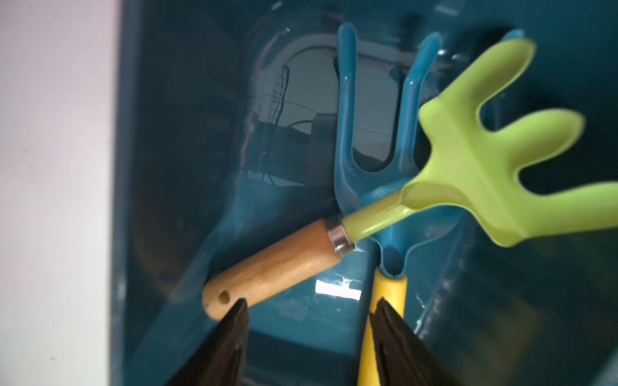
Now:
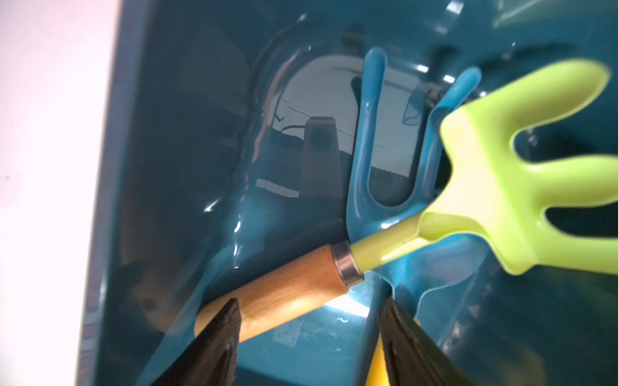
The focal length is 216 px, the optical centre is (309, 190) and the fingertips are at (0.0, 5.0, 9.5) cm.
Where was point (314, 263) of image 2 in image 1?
[309, 237]
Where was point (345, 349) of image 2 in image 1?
[344, 309]
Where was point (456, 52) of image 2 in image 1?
[422, 19]
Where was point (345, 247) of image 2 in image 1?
[337, 220]
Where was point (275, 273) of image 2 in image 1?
[274, 247]
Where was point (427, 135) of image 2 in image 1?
[402, 104]
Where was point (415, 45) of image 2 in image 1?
[384, 17]
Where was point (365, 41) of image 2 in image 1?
[340, 17]
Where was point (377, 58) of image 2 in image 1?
[348, 32]
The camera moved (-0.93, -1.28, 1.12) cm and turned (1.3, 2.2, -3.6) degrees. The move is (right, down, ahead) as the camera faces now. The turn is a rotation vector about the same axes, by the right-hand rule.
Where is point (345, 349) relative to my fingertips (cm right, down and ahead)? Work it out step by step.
Match in image 1: (344, 309)
Lens distortion: small
Corrected for the turn = (344, 309) rotated by (-1.3, -2.2, 3.6) degrees = (328, 317)
Shift in y = 317 - 349 = -32 px
Pixels from centre = 317 - 190 = 127 px
Depth = (focal length · move down - pixels from centre · move ahead) / shift = (216 · (-1.28) - 127 · 1.12) / (-32) = (-276.48 - 142.24) / (-32) = -418.72 / (-32) = 13.1 cm
Right of the camera ≈ 2.2 cm
Down from the camera ≈ 9.0 cm
From the fingertips = (right, down, depth) - fingertips = (2.2, 9.0, 13.1) - (0.0, 5.0, 9.5) = (2.2, 4.0, 3.6) cm
Between the fingers? no
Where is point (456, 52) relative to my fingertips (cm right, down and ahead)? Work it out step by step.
Match in image 1: (422, 19)
Lens distortion: small
Corrected for the turn = (422, 19) rotated by (-1.3, -2.2, 3.6) degrees = (420, 37)
Shift in x = 420 - 456 = -36 px
Pixels from centre = 420 - 309 = 111 px
Depth = (focal length · move right - pixels from centre · move ahead) / shift = (216 · (-0.93) - 111 · 1.12) / (-36) = (-200.88 - 124.32) / (-36) = -325.2 / (-36) = 9.0 cm
Right of the camera ≈ 6.1 cm
Down from the camera ≈ -5.4 cm
From the fingertips = (right, down, depth) - fingertips = (6.1, -5.4, 9.0) - (0.0, 5.0, 9.5) = (6.1, -10.4, -0.5) cm
Between the fingers? no
